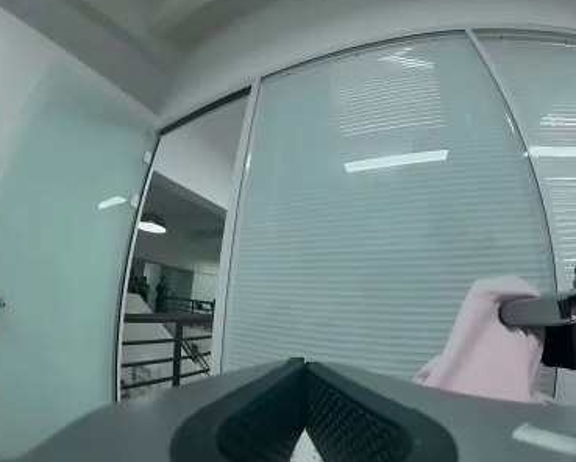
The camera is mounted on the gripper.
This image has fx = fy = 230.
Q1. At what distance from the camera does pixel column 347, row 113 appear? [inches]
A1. The depth is 36.3 in.

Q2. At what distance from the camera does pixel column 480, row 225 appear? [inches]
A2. The depth is 23.1 in.

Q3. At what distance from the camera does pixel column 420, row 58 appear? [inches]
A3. The depth is 33.4 in.

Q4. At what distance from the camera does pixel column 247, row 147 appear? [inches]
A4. The depth is 43.6 in.

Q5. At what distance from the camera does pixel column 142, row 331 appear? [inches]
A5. The depth is 73.9 in.

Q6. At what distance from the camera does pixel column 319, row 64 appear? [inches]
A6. The depth is 43.5 in.

